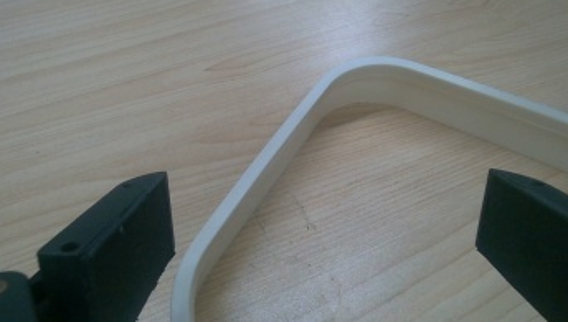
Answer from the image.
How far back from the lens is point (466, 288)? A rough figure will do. 15 centimeters
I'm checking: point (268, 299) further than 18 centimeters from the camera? No
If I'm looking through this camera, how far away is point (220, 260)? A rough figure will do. 16 centimeters
